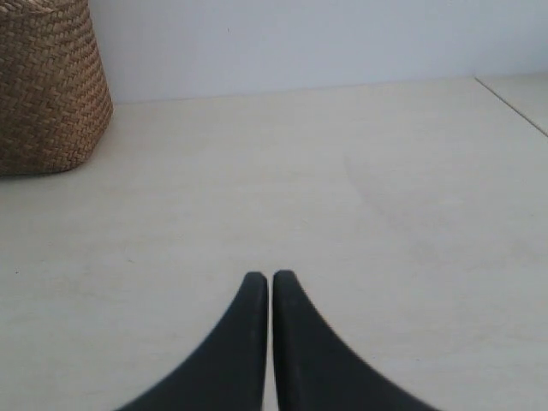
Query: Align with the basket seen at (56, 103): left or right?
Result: left
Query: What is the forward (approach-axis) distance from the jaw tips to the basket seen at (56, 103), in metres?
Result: 0.363 metres
